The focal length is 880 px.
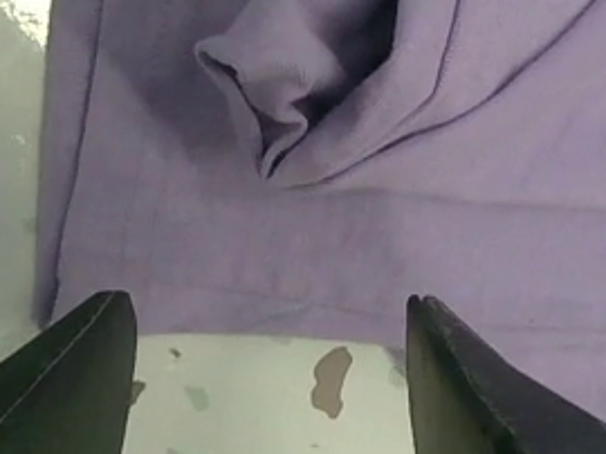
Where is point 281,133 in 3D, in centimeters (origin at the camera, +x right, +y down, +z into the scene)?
(-0.4, -1.8, 16.6)

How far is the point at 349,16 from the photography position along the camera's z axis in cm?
16.5

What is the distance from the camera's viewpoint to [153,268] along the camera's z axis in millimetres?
200

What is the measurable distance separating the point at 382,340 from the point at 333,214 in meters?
0.040

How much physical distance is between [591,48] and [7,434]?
17.0 cm

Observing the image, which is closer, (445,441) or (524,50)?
(445,441)

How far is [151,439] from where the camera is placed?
209 millimetres

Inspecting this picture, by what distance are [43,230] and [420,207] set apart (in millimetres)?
99

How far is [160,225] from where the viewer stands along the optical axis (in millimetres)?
198

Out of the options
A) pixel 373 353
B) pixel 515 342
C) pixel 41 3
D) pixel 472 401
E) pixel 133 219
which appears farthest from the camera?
pixel 515 342

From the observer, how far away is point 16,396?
0.319ft

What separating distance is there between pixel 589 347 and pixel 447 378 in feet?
0.628

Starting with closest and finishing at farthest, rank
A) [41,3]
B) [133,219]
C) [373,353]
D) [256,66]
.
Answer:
[256,66] < [41,3] < [133,219] < [373,353]

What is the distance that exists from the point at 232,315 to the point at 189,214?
0.093ft

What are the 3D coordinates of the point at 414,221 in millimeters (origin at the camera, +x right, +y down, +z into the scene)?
(30, -2, 234)

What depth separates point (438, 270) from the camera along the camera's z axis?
0.242 metres

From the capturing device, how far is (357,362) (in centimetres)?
23.6

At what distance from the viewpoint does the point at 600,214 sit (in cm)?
27.0

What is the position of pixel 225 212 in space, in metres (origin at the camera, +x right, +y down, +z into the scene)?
(-0.018, -0.004, 0.206)

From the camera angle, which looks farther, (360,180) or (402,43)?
(360,180)

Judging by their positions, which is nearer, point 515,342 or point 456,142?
point 456,142

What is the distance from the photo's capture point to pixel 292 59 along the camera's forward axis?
0.154 metres

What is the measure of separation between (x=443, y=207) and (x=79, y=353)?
14.3 cm
